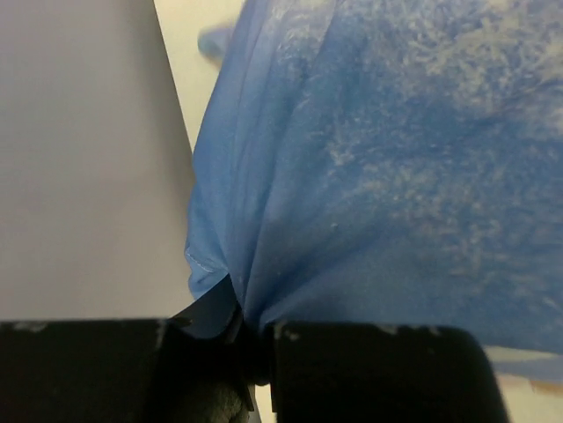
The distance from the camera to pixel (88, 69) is 0.349 m.
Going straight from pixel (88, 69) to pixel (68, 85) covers 0.033 m.
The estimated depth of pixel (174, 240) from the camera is 0.433 m.
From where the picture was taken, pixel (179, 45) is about 0.412 m away.
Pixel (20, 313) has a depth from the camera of 0.272 m.
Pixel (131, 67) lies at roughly 0.400 m from the camera.
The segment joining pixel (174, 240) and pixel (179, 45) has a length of 0.236 m.
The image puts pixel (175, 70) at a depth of 0.423 m.
